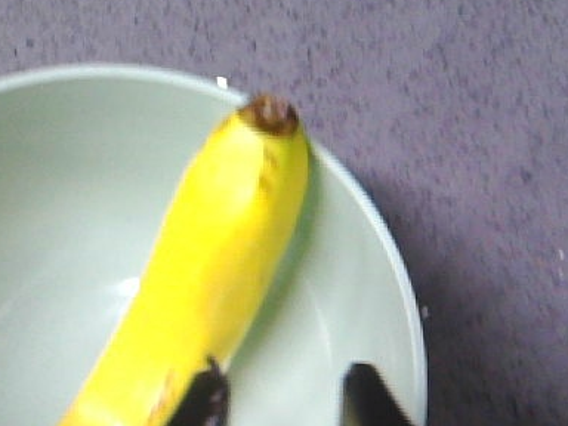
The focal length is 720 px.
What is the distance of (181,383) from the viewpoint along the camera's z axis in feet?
0.779

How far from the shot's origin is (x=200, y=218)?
0.719ft

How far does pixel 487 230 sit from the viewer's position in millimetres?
317

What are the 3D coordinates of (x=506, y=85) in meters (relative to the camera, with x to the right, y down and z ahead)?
(0.104, -0.060, 0.343)

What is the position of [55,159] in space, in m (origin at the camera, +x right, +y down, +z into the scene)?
(-0.081, -0.019, 0.258)

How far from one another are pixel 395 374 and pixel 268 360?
7.0 cm

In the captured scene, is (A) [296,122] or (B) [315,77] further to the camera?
(B) [315,77]

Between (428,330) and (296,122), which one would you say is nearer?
(296,122)

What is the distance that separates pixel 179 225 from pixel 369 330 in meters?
0.068

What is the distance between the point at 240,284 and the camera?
227mm

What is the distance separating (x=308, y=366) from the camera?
0.856 ft

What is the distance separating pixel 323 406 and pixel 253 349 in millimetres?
38

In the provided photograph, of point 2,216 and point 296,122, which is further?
point 2,216

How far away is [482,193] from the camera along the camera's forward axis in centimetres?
32.3

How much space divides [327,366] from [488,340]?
0.273 feet

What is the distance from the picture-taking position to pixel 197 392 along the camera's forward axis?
10.3 centimetres

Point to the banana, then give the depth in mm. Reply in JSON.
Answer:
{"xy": [195, 284], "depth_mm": 225}

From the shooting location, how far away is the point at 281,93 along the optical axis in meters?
0.340
